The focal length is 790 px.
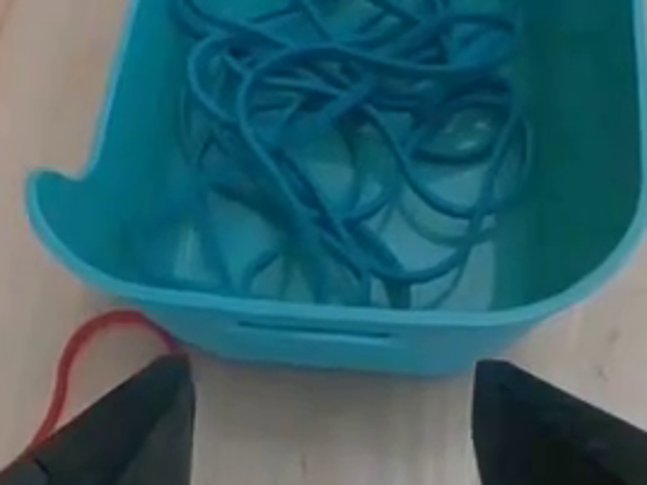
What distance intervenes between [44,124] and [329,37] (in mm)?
80

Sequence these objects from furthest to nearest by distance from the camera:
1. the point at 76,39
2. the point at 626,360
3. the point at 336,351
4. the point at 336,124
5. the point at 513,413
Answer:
the point at 76,39 → the point at 336,124 → the point at 626,360 → the point at 336,351 → the point at 513,413

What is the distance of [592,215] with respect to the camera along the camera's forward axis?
0.14 metres

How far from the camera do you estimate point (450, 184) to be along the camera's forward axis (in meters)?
0.19

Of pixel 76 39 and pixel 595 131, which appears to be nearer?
pixel 595 131

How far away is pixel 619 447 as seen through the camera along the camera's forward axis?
0.267 ft

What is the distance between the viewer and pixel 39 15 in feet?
0.74

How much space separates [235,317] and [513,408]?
1.91 inches

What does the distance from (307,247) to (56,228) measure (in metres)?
0.07

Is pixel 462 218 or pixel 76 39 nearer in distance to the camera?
pixel 462 218

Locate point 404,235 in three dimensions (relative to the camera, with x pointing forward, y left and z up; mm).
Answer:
(186, -18, 2)

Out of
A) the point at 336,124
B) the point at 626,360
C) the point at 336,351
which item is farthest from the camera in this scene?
the point at 336,124

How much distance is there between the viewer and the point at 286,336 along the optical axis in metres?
0.14

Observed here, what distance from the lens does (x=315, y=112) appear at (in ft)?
0.64

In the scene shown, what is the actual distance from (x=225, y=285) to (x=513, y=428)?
0.10 m

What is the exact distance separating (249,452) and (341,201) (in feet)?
0.21

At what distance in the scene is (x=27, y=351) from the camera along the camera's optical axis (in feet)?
0.59

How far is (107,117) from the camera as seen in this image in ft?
0.53

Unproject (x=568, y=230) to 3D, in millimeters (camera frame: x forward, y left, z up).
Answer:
(157, -48, 2)

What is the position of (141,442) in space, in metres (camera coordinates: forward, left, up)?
(0.076, 0.018, -0.020)

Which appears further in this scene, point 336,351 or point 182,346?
point 182,346

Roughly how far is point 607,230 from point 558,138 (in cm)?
4.5

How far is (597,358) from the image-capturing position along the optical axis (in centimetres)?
17.5
